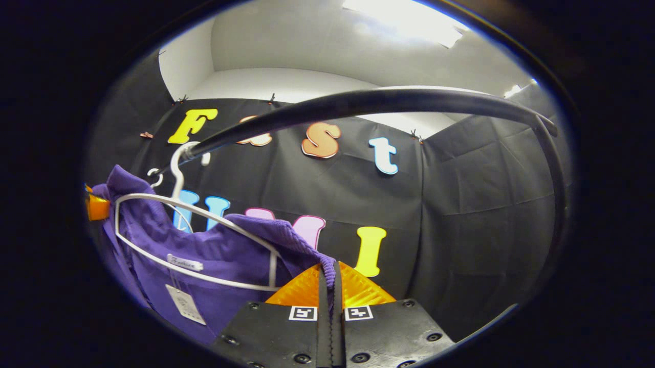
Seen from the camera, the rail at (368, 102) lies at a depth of 68 mm.
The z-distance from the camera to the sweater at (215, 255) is 156 mm.
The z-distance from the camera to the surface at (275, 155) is 752 mm.
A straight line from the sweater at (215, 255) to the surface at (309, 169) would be 648 mm long.
